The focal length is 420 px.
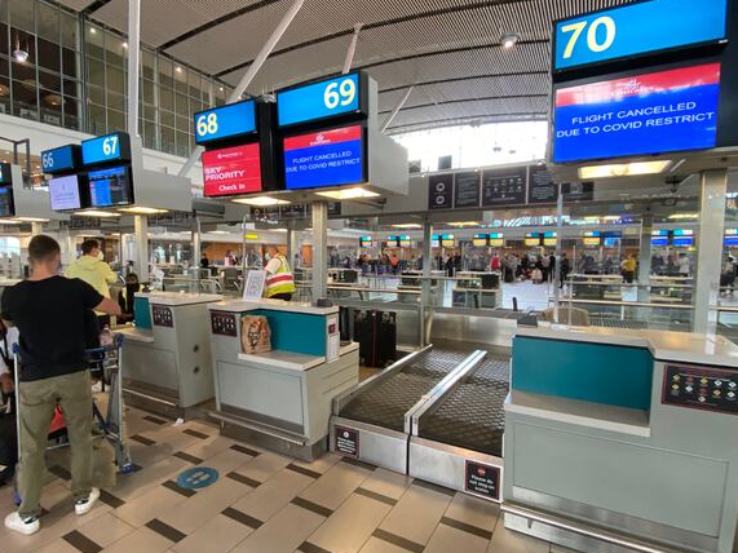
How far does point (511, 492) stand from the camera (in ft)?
9.02

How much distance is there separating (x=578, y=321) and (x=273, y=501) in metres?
3.17

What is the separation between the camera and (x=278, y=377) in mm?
3617

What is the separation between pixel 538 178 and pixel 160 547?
736 cm

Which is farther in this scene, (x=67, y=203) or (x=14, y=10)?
(x=14, y=10)

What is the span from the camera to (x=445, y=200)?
318 inches

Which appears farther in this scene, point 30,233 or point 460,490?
point 30,233

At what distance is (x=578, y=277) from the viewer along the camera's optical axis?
30.7 ft

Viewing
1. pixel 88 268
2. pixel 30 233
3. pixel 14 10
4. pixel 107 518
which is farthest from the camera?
pixel 14 10

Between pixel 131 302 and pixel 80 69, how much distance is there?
42.8 feet

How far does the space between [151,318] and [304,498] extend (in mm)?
2635

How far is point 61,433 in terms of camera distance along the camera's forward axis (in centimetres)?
322

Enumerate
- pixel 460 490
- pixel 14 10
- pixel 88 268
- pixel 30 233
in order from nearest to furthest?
pixel 460 490 → pixel 88 268 → pixel 30 233 → pixel 14 10

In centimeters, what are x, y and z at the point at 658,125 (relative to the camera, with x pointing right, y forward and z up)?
(161, 261, 85)

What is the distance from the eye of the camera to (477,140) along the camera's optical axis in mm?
27663

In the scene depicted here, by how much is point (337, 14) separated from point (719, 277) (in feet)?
46.4

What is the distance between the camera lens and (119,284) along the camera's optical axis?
7.89 m

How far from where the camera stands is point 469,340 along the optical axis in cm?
715

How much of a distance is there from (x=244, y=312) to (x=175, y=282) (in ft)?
15.6

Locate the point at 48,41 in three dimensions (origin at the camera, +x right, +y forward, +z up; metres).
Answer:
(-11.58, 13.87, 8.45)

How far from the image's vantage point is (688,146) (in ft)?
8.41

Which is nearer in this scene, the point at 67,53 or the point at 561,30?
the point at 561,30

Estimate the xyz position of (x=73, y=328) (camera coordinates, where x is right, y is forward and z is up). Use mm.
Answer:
(-1838, 2379, -327)
